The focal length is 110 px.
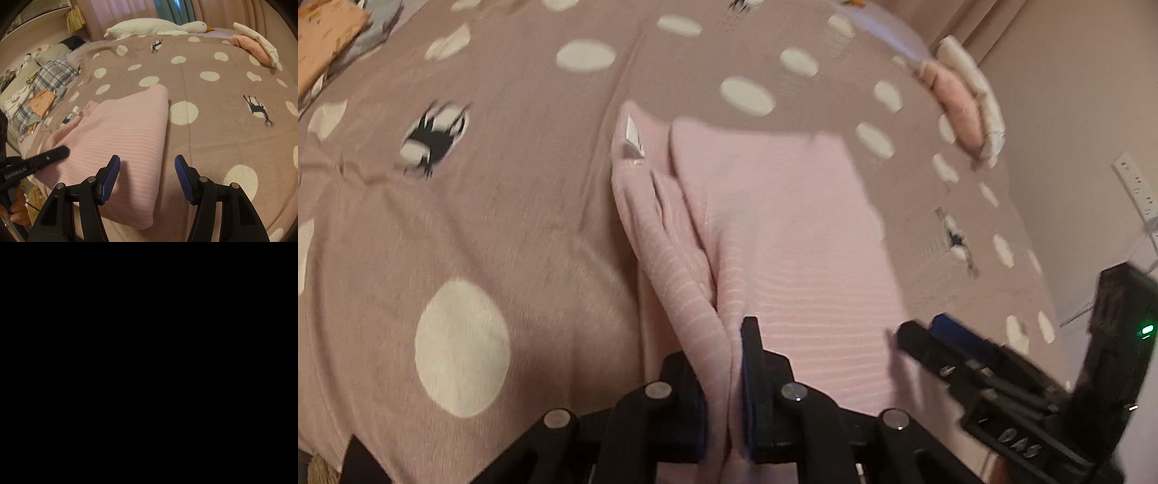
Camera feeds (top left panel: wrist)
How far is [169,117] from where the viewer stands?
230 millimetres

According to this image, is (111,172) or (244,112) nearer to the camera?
(111,172)

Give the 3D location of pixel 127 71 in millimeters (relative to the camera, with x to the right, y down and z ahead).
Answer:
(-97, -259, 473)

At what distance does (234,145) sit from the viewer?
154mm

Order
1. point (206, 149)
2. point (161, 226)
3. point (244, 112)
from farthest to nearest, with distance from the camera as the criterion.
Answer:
point (244, 112)
point (206, 149)
point (161, 226)

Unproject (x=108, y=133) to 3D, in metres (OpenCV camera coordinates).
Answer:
(-0.064, 0.009, 0.177)

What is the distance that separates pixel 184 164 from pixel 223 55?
53.0 cm

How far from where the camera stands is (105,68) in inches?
20.98

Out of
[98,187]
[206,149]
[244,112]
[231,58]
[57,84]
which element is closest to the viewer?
[98,187]

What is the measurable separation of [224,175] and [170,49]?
1.798 ft

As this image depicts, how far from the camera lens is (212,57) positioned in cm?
37.4

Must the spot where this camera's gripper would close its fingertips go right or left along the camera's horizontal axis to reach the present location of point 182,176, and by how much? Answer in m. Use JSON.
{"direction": "right", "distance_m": 0.028}

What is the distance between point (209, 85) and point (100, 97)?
14.07 inches

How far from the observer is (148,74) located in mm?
400

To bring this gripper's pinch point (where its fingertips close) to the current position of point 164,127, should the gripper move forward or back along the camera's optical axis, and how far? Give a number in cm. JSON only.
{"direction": "forward", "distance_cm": 4.9}

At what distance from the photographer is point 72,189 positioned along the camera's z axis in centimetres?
6.3

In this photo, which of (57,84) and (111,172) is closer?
(111,172)

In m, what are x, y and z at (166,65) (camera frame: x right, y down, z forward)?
(0.071, -0.257, 0.419)

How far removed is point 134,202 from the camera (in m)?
0.103

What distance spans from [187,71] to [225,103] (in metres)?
0.198

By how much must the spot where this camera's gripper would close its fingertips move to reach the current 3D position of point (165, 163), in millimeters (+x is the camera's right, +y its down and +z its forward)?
(25, 18, 42)

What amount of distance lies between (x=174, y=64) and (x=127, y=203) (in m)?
0.471

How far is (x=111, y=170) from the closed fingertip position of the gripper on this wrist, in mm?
51

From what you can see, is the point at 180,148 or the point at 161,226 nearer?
the point at 161,226

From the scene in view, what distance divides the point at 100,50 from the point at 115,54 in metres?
0.124

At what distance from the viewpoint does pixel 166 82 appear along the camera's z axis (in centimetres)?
33.0

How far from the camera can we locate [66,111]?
0.405 metres
